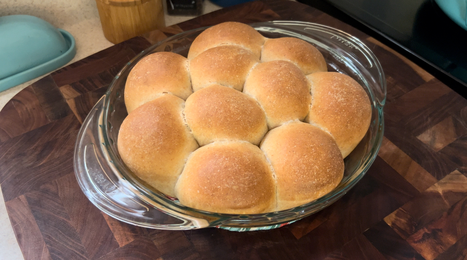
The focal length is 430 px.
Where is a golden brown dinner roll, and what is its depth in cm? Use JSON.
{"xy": [156, 142], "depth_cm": 37.4}
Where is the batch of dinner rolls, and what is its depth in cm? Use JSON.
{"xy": [241, 121], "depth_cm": 38.0}
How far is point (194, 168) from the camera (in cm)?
36.7
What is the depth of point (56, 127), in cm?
48.2
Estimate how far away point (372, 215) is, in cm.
41.2
